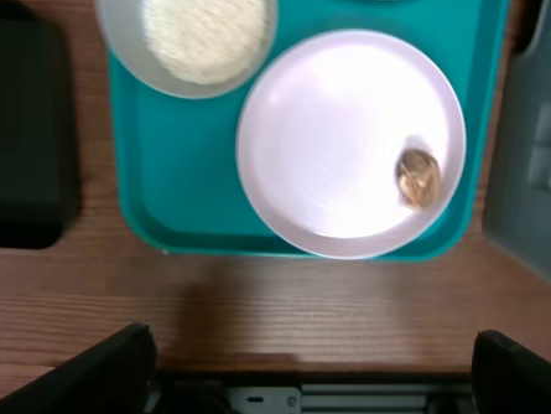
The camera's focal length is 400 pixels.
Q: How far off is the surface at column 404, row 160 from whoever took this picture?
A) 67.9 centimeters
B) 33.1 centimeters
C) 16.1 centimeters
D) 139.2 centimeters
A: B)
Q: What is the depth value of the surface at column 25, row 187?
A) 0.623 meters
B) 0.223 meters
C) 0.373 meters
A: C)
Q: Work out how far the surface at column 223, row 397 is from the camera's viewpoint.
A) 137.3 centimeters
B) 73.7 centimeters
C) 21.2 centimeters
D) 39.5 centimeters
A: D)
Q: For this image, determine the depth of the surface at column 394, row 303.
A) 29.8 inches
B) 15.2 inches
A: B)
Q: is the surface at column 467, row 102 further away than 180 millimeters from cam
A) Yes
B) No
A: A)
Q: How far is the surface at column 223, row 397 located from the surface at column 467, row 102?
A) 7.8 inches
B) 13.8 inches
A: B)
